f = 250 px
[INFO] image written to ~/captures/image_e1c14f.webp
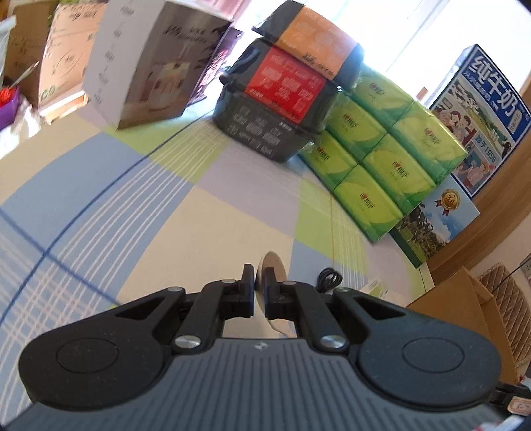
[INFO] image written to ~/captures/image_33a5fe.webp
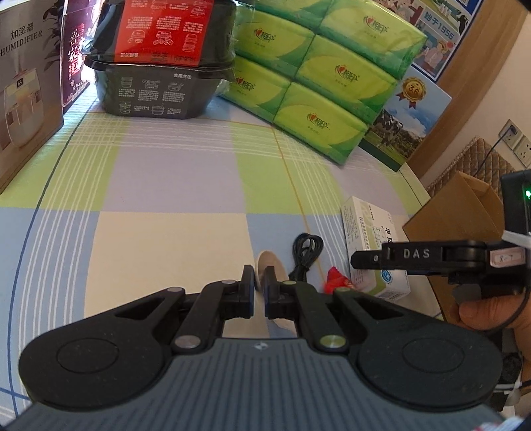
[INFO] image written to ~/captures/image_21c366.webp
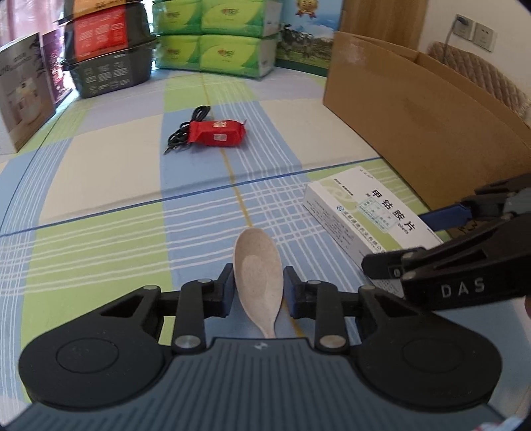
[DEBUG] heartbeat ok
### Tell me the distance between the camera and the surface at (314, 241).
roughly 19.5 cm

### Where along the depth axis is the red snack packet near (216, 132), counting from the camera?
roughly 25.0 cm

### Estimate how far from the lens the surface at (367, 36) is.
roughly 58.0 cm

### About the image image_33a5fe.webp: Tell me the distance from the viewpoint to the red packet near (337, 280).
roughly 20.9 cm

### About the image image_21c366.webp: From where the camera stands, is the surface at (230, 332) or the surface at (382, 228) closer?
the surface at (230, 332)

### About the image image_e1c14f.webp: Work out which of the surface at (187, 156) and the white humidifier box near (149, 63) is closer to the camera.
the white humidifier box near (149, 63)

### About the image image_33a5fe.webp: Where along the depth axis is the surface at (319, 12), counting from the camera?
roughly 24.3 cm

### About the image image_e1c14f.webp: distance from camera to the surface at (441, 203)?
roughly 42.3 cm

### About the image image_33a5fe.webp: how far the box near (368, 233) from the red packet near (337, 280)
roughly 7.7 cm

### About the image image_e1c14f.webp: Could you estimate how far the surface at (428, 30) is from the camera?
roughly 106.1 cm

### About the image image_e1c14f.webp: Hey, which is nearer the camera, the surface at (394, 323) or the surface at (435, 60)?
the surface at (394, 323)

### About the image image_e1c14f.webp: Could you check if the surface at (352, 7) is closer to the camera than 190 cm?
yes

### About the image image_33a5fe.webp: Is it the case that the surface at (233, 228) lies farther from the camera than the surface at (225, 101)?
no

